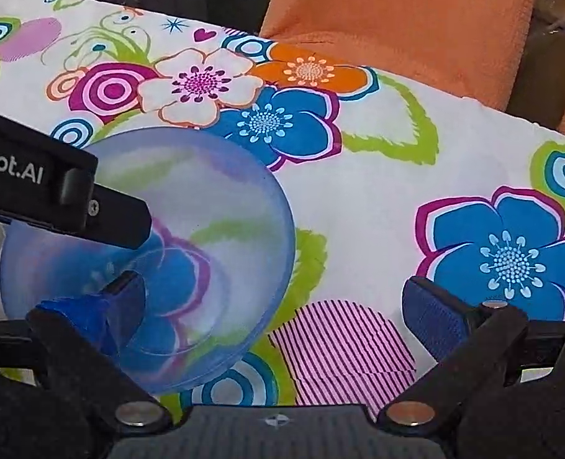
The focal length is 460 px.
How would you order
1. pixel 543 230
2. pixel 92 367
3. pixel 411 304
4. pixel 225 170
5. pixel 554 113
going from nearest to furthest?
pixel 92 367 < pixel 411 304 < pixel 225 170 < pixel 543 230 < pixel 554 113

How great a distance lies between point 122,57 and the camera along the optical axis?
26.8 centimetres

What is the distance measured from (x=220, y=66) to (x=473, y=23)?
0.424 metres

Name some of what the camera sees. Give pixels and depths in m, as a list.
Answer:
- floral tablecloth (403, 158): 0.215 m

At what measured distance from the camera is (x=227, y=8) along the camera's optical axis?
1426 millimetres

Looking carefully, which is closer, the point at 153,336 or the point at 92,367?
the point at 92,367

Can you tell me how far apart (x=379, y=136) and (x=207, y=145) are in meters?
0.095

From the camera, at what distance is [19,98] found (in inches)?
9.92

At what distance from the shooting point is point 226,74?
0.834 feet

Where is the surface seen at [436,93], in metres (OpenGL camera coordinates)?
(0.087, 0.074, -0.241)

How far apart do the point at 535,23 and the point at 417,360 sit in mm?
787

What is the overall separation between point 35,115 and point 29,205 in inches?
7.11

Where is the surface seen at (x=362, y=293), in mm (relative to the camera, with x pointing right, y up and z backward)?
(31, -25, -178)

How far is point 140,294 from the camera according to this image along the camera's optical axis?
5.35 inches

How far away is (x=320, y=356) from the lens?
16.4 centimetres

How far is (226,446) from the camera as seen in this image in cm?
5.4

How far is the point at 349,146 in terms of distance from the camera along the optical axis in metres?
0.220

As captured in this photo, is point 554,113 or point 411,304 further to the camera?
point 554,113
